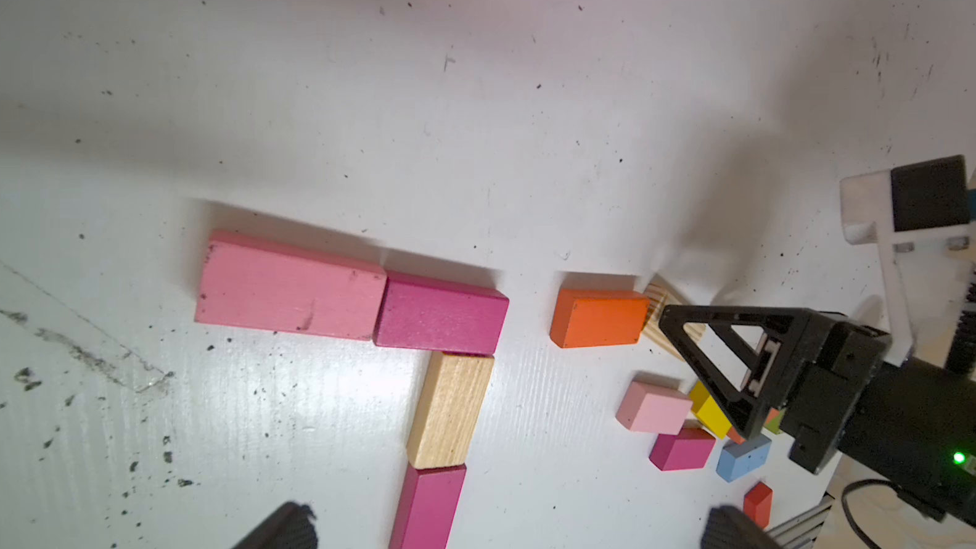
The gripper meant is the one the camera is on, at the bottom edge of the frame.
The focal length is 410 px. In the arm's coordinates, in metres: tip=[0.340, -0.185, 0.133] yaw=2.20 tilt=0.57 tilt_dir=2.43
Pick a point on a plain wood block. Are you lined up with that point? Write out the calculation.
Plain wood block: at (454, 383)
Going straight down, the gripper lands at: (386, 343)
Offset right in the picture ≈ 0.031 m
Offset up in the picture ≈ -0.029 m
Picture right, in the arm's axes = (cos(yaw), sin(yaw)) = (cos(2.20), sin(2.20)) = (-0.589, 0.808)
Picture up, in the arm's axes = (-sin(yaw), cos(yaw)) = (-0.808, -0.589)
Move = offset right × picture right + offset up × picture up = 0.031 × (-0.589, 0.808) + (-0.029) × (-0.808, -0.589) = (0.005, 0.042) m
New position = tip + move = (0.340, -0.185) + (0.005, 0.042) = (0.345, -0.143) m
Length of the move = √(0.005² + 0.042²) = 0.042 m
Lined up (within 0.02 m)? 0.042 ≥ 0.02, so no
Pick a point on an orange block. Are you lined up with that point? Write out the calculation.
Orange block: at (597, 316)
Going straight down, the gripper lands at: (386, 343)
Offset right in the picture ≈ 0.118 m
Offset up in the picture ≈ -0.013 m (measured parallel to the ground, though from here the point appears above the landing spot)
Picture right, in the arm's axes = (cos(yaw), sin(yaw)) = (cos(2.20), sin(2.20)) = (-0.589, 0.808)
Picture up, in the arm's axes = (-sin(yaw), cos(yaw)) = (-0.808, -0.589)
Move = offset right × picture right + offset up × picture up = 0.118 × (-0.589, 0.808) + (-0.013) × (-0.808, -0.589) = (-0.059, 0.103) m
New position = tip + move = (0.340, -0.185) + (-0.059, 0.103) = (0.281, -0.082) m
Length of the move = √((-0.059)² + 0.103²) = 0.119 m
Lined up (within 0.02 m)? 0.119 ≥ 0.02, so no
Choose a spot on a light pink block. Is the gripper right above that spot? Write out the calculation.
Light pink block: at (655, 409)
Going straight down, the gripper lands at: (386, 343)
Offset right in the picture ≈ 0.181 m
Offset up in the picture ≈ -0.095 m
Picture right, in the arm's axes = (cos(yaw), sin(yaw)) = (cos(2.20), sin(2.20)) = (-0.589, 0.808)
Picture up, in the arm's axes = (-sin(yaw), cos(yaw)) = (-0.808, -0.589)
Move = offset right × picture right + offset up × picture up = 0.181 × (-0.589, 0.808) + (-0.095) × (-0.808, -0.589) = (-0.030, 0.202) m
New position = tip + move = (0.340, -0.185) + (-0.030, 0.202) = (0.310, 0.017) m
Length of the move = √((-0.030)² + 0.202²) = 0.204 m
Lined up (within 0.02 m)? 0.204 ≥ 0.02, so no
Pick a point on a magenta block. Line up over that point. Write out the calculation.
Magenta block: at (441, 316)
Going straight down, the gripper lands at: (386, 343)
Offset right in the picture ≈ 0.026 m
Offset up in the picture ≈ 0.006 m
Picture right, in the arm's axes = (cos(yaw), sin(yaw)) = (cos(2.20), sin(2.20)) = (-0.589, 0.808)
Picture up, in the arm's axes = (-sin(yaw), cos(yaw)) = (-0.808, -0.589)
Move = offset right × picture right + offset up × picture up = 0.026 × (-0.589, 0.808) + 0.006 × (-0.808, -0.589) = (-0.020, 0.017) m
New position = tip + move = (0.340, -0.185) + (-0.020, 0.017) = (0.320, -0.168) m
Length of the move = √((-0.020)² + 0.017²) = 0.026 m
Lined up before the move (within 0.02 m)? 0.026 ≥ 0.02, so no
